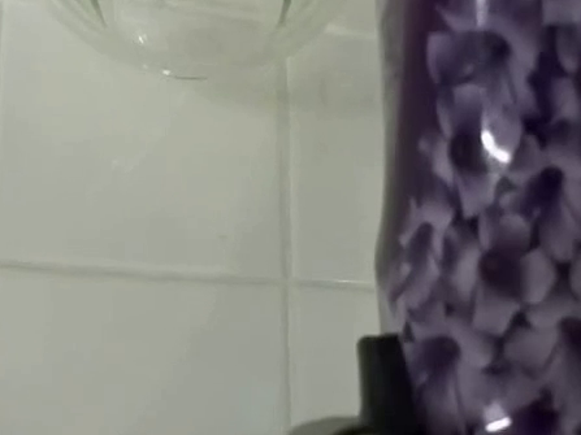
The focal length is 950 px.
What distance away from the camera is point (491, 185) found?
13.5 cm

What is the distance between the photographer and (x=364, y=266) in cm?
37.8

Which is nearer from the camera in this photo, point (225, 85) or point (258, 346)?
point (258, 346)

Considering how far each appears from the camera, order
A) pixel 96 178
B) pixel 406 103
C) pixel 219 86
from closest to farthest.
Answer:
pixel 406 103 → pixel 96 178 → pixel 219 86

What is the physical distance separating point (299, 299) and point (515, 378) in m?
0.237

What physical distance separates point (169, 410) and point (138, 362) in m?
0.020

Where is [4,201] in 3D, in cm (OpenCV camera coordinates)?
(-9.9, -0.5, 33.7)

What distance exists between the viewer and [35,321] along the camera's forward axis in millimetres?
329

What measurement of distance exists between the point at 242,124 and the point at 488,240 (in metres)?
0.250

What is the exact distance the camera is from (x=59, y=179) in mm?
345

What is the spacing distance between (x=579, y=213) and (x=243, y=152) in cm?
24.8

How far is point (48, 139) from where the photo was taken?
348mm

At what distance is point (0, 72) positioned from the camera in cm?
34.9

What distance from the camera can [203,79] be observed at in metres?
0.376

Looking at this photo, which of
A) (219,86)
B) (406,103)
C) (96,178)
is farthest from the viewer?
(219,86)

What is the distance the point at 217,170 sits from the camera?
0.367m

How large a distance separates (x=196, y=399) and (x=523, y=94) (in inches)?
9.12

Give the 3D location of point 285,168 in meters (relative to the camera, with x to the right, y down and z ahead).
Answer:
(-0.002, -0.019, 0.377)

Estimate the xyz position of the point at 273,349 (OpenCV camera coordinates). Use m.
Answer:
(-0.006, 0.050, 0.355)

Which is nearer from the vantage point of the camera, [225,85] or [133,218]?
[133,218]

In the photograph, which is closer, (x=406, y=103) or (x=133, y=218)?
(x=406, y=103)

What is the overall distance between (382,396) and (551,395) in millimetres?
25

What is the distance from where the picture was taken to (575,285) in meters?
0.131
